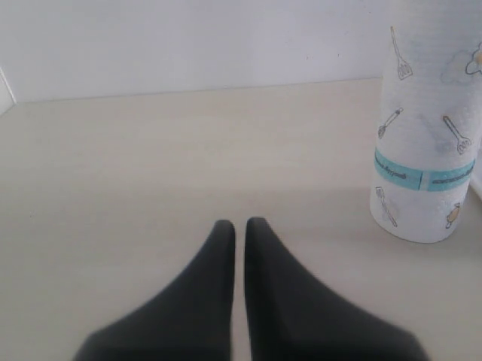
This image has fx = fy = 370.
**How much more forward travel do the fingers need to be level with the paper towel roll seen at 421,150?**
The paper towel roll seen at 421,150: 18 cm.

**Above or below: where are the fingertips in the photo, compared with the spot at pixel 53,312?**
In the photo, the fingertips are above the spot at pixel 53,312.

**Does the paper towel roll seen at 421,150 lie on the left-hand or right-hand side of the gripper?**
It's right for the paper towel roll seen at 421,150.

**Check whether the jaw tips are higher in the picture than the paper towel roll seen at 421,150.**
No.

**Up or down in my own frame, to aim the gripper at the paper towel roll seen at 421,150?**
In the end effector's frame, the vertical direction toward the paper towel roll seen at 421,150 is down.

